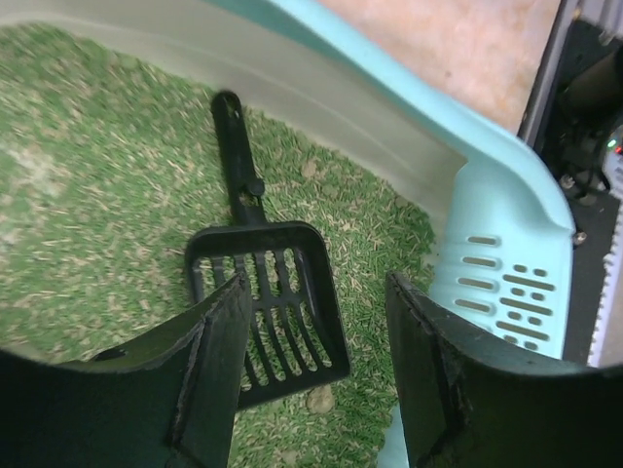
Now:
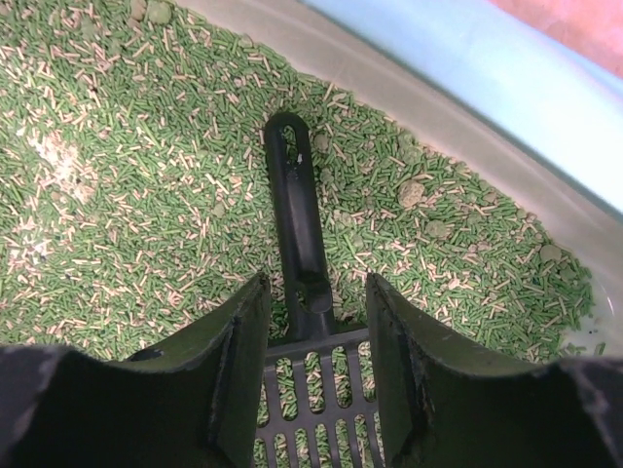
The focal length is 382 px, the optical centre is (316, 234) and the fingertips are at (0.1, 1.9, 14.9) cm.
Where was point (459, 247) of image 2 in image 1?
[345, 202]
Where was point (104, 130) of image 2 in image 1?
[83, 137]
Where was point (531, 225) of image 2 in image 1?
[386, 187]
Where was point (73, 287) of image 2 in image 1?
[42, 265]
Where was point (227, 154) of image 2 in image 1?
[182, 147]
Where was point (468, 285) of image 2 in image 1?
[356, 227]
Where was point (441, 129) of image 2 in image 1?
[322, 124]
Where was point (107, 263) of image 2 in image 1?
[78, 239]
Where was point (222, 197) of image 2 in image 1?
[180, 176]
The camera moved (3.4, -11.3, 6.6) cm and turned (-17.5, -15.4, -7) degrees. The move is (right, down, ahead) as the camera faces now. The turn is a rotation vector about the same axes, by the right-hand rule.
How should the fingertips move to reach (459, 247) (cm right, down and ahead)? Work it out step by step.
Match in image 1: (345, 202)
Lens distortion: small
With the camera's turn undone = (345, 202) rotated by (17.5, 15.4, 7) degrees = (473, 82)
Shift in y = 82 - 247 = -165 px
Pixels from centre = 82 - 234 = -152 px
Depth = (focal length × move down - pixels from centre × move ahead) / shift = (382 × (-11.3) - (-152) × 6.6) / (-165) = (-4316.6 - (-1003.2)) / (-165) = -3313.4 / (-165) = 20.1 cm
Right of the camera = (x - centre x) × depth / focal length = (459 - 316) × 20.1 / 382 = 7.5 cm
Down from the camera = (y - centre y) × depth / focal length = (247 - 234) × 20.1 / 382 = 0.7 cm
From the fingertips = (right, down, depth) - fingertips = (7.5, 0.7, 20.1) - (0.1, 1.9, 14.9) = (7.4, -1.2, 5.2) cm
Would the fingertips close on that exact spot? no
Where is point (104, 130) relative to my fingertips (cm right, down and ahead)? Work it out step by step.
Match in image 1: (83, 137)
Lens distortion: small
With the camera's turn undone = (83, 137) rotated by (17.5, 15.4, 7) degrees = (206, -5)
Shift in y = -5 - 130 = -135 px
Pixels from centre = -5 - 234 = -239 px
Depth = (focal length × move down - pixels from centre × move ahead) / shift = (382 × (-11.3) - (-239) × 6.6) / (-135) = (-4316.6 - (-1577.4)) / (-135) = -2739.2 / (-135) = 20.3 cm
Right of the camera ≈ -11.4 cm
Down from the camera ≈ -5.6 cm
From the fingertips = (right, down, depth) - fingertips = (-11.4, -5.6, 20.3) - (0.1, 1.9, 14.9) = (-11.5, -7.5, 5.4) cm
Would the fingertips close on that exact spot? no
